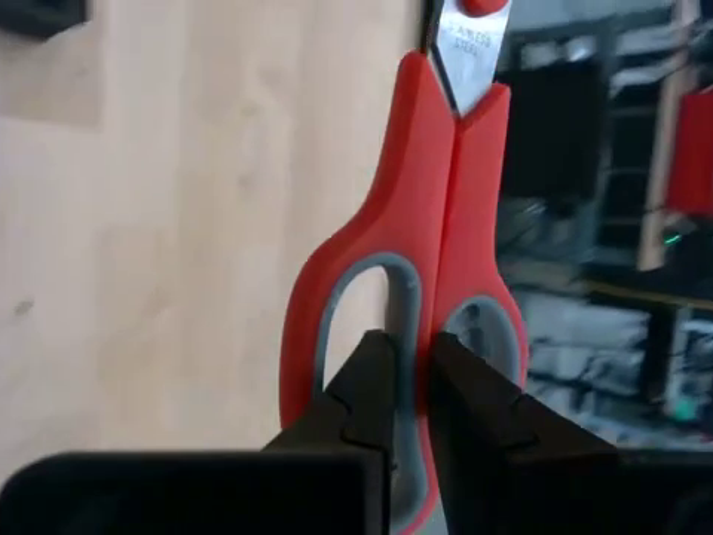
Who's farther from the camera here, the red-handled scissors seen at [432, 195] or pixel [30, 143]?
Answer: pixel [30, 143]
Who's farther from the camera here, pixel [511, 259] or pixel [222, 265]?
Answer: pixel [511, 259]
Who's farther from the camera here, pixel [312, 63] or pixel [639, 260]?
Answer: pixel [639, 260]
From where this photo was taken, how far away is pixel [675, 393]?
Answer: 2.53 m
